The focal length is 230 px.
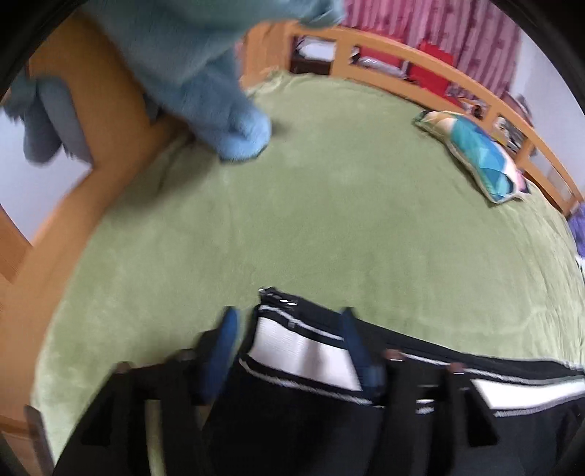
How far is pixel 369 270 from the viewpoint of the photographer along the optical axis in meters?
0.221

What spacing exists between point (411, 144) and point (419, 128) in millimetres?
168

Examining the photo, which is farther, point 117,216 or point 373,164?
point 373,164

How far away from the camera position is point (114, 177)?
0.774 feet

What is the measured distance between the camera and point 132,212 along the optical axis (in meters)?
0.228

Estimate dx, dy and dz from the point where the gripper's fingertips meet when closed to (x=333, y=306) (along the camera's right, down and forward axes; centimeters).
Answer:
(4.0, 1.1, 6.4)

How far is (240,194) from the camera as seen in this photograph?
0.264m

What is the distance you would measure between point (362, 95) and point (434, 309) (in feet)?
2.317

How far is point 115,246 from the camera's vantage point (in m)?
0.199

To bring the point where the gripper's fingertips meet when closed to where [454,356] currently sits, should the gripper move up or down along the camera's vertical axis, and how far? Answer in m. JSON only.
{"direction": "down", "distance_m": 0.068}

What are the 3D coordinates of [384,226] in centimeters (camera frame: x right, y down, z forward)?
(11.9, -3.6, 26.0)

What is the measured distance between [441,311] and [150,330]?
11.27 inches

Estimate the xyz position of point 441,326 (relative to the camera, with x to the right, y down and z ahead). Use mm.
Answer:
(160, 74, 187)

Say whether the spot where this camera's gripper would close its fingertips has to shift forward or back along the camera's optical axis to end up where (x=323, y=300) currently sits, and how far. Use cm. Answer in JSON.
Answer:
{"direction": "forward", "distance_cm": 6.8}

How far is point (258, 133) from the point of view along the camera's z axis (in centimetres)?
30.0

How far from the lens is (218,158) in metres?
0.301

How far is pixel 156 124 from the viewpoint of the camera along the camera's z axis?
275 mm

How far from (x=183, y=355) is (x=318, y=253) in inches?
6.85

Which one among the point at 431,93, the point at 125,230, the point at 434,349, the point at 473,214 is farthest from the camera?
the point at 431,93

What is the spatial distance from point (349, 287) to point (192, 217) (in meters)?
0.183

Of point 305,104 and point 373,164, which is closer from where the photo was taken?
point 373,164

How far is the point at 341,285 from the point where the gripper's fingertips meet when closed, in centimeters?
9.3

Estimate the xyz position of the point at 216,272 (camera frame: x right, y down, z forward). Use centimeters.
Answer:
(-6.7, 1.6, 20.1)

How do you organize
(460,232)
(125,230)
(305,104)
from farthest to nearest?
(305,104) > (460,232) > (125,230)

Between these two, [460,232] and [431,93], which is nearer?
[460,232]

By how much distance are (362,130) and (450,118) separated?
29.2 centimetres

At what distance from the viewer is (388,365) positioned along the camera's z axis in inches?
2.68
